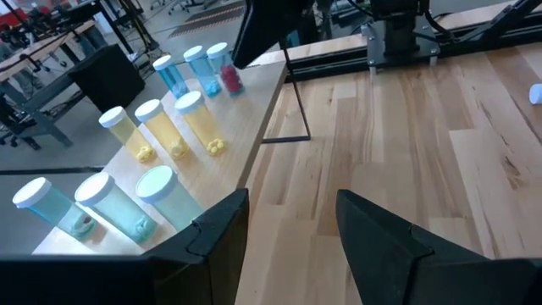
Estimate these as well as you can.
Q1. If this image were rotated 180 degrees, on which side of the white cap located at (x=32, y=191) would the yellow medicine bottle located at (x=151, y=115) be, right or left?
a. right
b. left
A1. b. left

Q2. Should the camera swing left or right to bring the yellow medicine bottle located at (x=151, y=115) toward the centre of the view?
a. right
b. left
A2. b. left

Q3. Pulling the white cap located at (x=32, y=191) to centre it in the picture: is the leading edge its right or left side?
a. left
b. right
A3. b. right

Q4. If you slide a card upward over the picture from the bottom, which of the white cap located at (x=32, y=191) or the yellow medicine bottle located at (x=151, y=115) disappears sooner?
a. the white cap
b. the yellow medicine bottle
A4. a. the white cap

